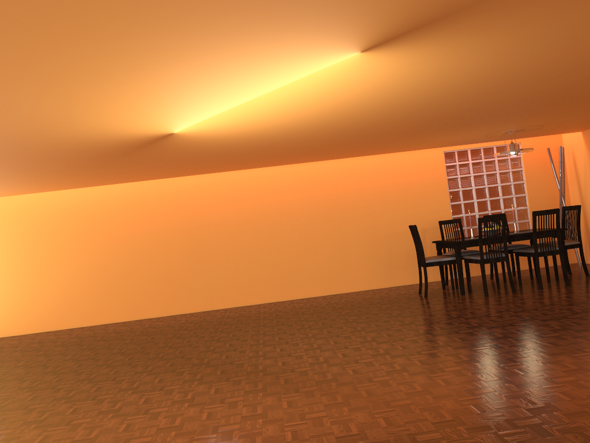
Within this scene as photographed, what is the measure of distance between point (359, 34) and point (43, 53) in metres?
1.30

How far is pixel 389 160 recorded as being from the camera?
6828mm

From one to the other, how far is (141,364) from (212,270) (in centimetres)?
268

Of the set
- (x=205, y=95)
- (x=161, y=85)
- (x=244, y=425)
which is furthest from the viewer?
(x=205, y=95)

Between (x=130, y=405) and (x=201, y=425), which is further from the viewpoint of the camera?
(x=130, y=405)

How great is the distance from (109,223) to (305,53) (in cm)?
491

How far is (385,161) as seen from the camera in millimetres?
6822

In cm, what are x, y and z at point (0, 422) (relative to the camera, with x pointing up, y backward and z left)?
(-116, -296, 170)

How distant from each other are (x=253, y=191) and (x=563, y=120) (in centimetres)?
368

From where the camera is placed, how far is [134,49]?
210 cm

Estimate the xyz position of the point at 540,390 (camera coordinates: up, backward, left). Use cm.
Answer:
(-81, -243, -117)

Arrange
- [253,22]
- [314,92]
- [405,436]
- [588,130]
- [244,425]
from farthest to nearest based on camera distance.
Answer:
[588,130]
[314,92]
[244,425]
[405,436]
[253,22]

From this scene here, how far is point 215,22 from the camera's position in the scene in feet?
6.33

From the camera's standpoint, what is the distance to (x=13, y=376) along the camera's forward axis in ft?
13.5

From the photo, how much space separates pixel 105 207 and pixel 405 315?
4075 millimetres

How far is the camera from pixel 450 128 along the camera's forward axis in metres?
5.08

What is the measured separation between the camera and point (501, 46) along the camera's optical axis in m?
2.64

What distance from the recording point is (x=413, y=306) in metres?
5.11

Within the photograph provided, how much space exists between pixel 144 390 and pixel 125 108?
176cm

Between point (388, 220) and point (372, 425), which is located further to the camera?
point (388, 220)

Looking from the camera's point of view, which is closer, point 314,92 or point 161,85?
point 161,85

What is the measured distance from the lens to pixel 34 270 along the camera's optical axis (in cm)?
651

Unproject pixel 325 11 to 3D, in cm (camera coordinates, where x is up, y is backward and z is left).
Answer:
(80, -195, -12)
